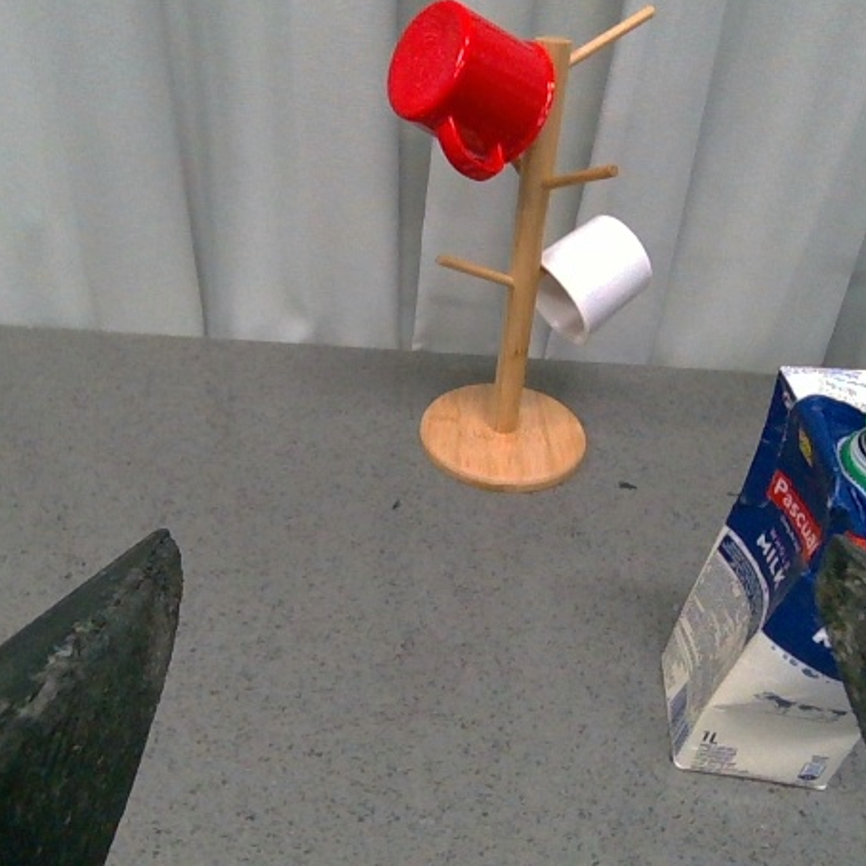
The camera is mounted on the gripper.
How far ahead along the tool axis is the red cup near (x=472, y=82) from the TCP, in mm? 358 mm
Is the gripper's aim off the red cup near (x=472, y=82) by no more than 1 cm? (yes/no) No
